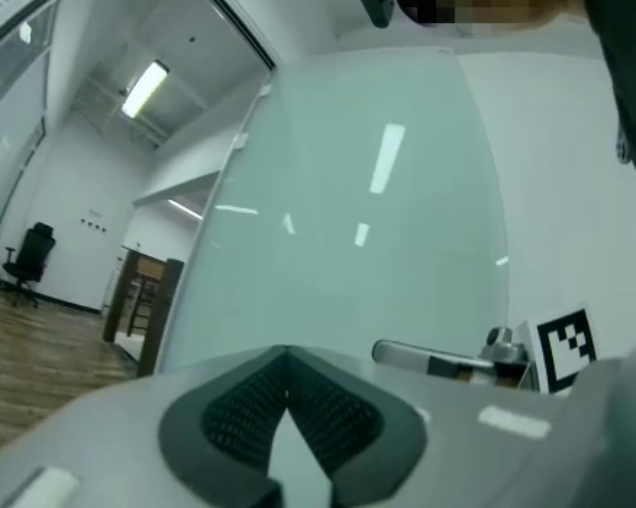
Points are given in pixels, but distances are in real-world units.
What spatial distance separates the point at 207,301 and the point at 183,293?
0.297 ft

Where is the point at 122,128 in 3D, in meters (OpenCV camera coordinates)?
(-3.052, -2.004, 2.323)

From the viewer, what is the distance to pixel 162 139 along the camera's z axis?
9.164 ft

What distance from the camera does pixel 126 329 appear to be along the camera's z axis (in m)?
2.069

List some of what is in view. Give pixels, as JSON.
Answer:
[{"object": "office chair", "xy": [25, 258]}, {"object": "door", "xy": [333, 222]}]

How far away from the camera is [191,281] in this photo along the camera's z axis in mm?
611

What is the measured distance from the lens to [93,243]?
219.2 cm

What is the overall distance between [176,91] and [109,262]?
2.697 meters

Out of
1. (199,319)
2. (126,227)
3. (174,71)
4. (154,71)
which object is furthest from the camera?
(126,227)

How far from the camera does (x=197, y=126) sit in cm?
227.7

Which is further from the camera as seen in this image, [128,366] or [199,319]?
[128,366]

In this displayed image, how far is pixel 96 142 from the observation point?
2.019m

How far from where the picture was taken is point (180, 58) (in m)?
1.701

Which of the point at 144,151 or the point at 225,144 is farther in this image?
the point at 144,151

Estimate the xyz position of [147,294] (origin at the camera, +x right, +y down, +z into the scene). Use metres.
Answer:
(-2.334, 0.599, 2.465)

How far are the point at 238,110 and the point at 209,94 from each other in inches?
33.89

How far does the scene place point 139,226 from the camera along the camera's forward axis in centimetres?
275.9

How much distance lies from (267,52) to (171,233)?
342.2 cm
